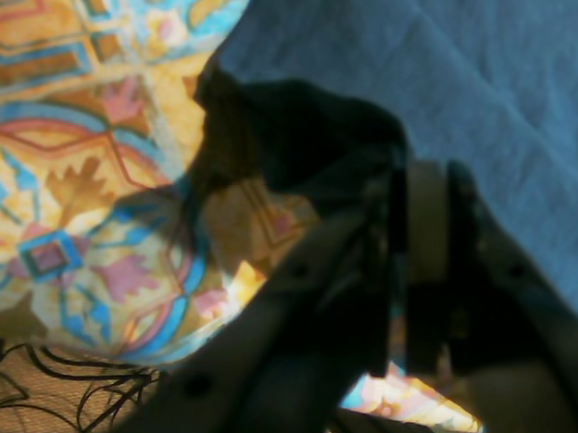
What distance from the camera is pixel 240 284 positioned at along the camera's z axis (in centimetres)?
18.9

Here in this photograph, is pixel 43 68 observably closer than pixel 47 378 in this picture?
Yes

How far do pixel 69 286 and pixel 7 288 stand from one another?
0.015 m

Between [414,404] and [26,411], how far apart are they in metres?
0.735

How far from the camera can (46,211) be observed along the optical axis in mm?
168

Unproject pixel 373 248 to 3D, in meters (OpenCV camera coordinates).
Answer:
(0.015, 0.006, 0.091)

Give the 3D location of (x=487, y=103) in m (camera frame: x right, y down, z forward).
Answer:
(0.080, -0.047, 0.193)

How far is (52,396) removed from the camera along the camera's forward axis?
0.811 metres

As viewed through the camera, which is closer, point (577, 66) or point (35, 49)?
point (35, 49)

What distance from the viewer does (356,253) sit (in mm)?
90

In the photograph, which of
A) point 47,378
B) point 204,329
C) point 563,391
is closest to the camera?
point 563,391

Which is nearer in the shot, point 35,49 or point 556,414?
point 556,414

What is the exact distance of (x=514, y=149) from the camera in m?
0.200

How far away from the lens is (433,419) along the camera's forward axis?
0.228 m

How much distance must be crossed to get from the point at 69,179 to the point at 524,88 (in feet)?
0.569

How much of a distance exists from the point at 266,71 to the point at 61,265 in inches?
3.44

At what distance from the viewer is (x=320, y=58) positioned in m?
0.182

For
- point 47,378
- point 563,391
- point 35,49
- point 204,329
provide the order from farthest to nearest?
point 47,378 → point 204,329 → point 35,49 → point 563,391

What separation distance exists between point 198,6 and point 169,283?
0.090 m

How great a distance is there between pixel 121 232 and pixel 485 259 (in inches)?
4.96

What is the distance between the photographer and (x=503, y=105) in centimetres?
19.5

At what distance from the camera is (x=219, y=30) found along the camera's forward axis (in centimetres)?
17.7

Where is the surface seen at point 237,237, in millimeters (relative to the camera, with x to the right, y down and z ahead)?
(-16, 7, 187)
